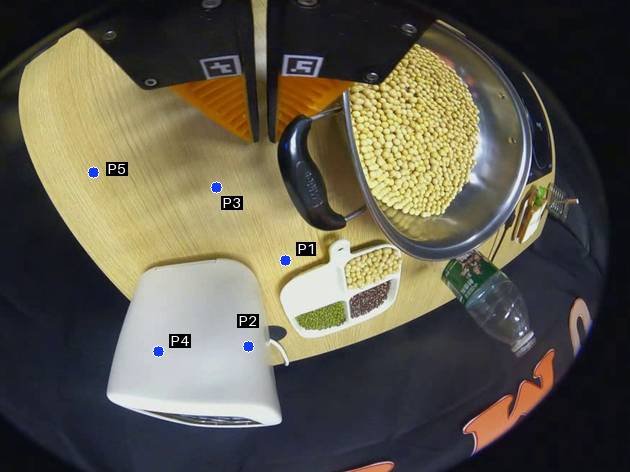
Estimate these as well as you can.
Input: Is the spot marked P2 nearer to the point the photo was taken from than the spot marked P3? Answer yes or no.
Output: Yes.
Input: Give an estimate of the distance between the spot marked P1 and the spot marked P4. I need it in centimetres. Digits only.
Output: 14.1
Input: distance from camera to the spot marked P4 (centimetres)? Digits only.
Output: 10.6
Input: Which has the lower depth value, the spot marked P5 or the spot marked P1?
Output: spot marked P5
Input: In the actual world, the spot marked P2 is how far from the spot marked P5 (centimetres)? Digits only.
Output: 18.2
